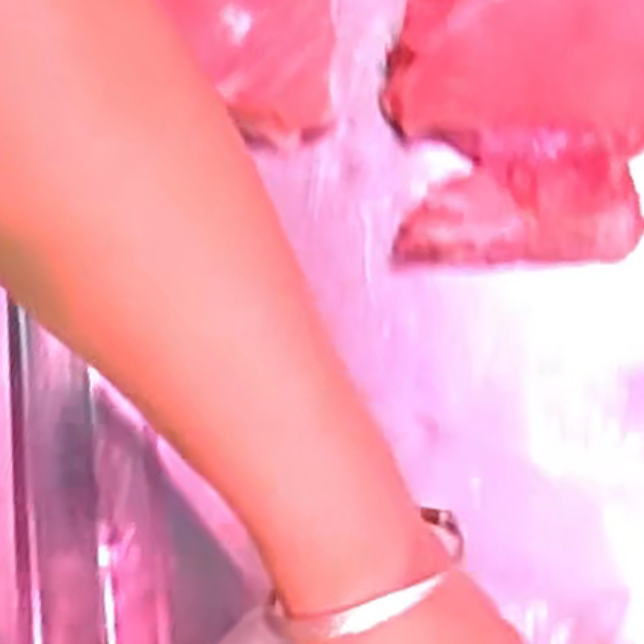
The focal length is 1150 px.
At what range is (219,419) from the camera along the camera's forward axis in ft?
1.070

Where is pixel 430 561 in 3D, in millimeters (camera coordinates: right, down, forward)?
(33, 72, 353)

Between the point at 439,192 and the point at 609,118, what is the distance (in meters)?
0.093

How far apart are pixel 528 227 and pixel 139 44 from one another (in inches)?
11.84

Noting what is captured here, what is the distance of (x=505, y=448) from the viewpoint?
22.41 inches

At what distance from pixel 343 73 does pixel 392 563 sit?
12.34 inches

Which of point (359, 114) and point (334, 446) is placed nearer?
point (334, 446)

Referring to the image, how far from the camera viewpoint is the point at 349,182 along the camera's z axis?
0.589 m

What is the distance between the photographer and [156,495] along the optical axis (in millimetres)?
598

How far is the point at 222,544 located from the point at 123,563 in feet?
0.165

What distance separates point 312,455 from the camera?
1.080 feet

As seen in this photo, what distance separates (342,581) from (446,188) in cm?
27.8

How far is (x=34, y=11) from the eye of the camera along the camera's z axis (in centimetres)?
26.7

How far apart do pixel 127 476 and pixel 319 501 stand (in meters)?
0.273

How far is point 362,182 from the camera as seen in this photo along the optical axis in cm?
58.8

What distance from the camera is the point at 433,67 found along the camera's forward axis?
0.566 m

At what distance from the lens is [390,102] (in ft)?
1.913

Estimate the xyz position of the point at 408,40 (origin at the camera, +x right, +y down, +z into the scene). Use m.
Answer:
(0.043, -0.140, 0.564)

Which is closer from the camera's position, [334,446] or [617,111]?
[334,446]

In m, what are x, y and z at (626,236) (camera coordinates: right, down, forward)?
(0.149, -0.041, 0.549)

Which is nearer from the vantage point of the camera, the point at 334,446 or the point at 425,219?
the point at 334,446
